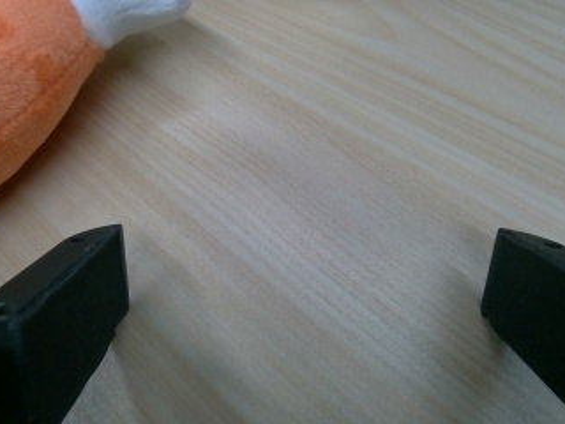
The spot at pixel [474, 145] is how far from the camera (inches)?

4.9 inches

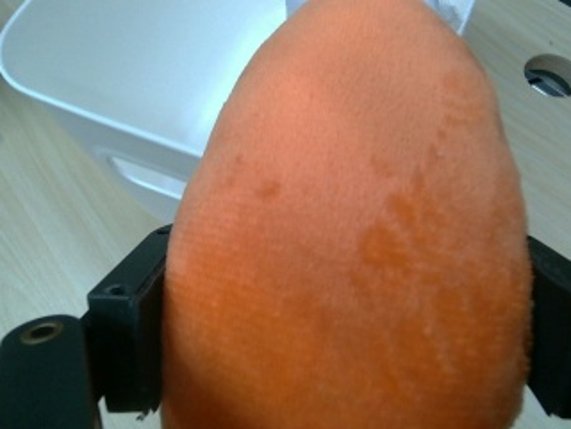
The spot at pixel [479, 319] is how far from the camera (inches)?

2.3 inches

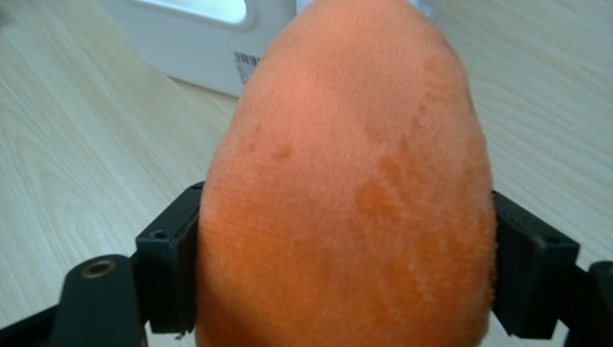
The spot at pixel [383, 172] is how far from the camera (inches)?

2.2 inches

